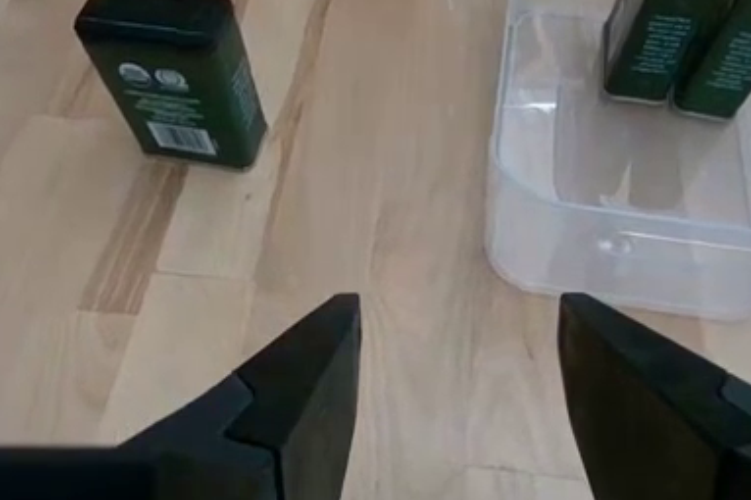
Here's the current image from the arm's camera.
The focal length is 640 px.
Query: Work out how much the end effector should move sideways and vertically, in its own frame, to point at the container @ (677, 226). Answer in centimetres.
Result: Right: 8.1 cm, down: 2.4 cm.
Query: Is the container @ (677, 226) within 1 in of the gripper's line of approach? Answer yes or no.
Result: No.
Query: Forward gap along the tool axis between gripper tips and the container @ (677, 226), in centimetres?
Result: 9.8 cm.
